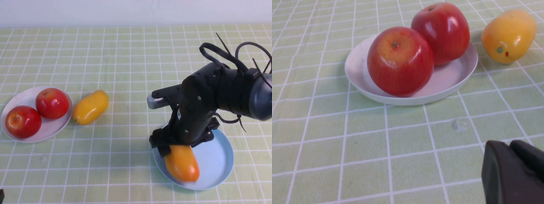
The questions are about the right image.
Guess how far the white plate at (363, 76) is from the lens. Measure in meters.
around 0.369 meters

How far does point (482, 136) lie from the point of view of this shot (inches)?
around 10.8 inches

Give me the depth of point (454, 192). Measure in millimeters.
around 232 millimeters

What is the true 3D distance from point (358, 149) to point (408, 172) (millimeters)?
around 63 millimeters

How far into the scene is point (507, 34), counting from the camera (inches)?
around 12.7 inches

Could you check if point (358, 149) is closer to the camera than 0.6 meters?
yes

